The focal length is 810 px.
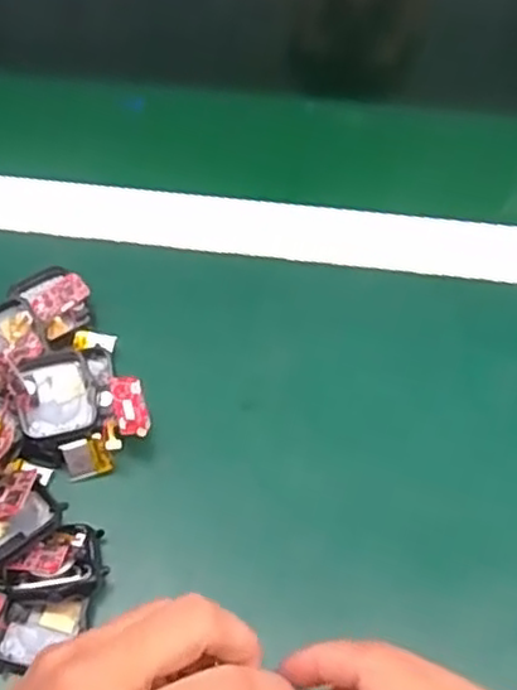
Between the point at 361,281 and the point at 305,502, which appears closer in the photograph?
the point at 305,502

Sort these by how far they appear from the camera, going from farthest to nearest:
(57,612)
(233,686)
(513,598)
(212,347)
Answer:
(212,347) → (513,598) → (57,612) → (233,686)

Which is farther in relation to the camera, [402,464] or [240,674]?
[402,464]

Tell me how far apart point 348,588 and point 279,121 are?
2.966ft

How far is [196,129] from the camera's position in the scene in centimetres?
123.7

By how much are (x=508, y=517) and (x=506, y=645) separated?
0.192ft

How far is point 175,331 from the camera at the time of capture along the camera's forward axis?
431 millimetres

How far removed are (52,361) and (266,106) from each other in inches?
34.08

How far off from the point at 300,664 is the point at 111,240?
26.7cm

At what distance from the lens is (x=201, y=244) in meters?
0.469

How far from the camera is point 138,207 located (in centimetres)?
47.7

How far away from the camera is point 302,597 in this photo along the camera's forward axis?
1.231 feet

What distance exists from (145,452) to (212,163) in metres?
0.898

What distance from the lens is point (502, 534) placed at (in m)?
0.389

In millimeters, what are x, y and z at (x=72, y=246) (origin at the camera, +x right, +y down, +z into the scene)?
(-108, -56, 460)

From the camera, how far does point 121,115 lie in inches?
52.05

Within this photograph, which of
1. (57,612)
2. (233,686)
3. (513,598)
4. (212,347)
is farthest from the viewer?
(212,347)

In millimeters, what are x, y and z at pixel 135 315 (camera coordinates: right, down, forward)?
(-67, -15, 434)

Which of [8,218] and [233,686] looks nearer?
[233,686]

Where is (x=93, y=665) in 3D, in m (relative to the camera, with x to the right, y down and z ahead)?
(-0.054, 0.105, 0.253)

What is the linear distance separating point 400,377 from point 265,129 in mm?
831

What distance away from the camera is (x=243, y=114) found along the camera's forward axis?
47.18 inches

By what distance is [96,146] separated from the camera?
136.0 cm
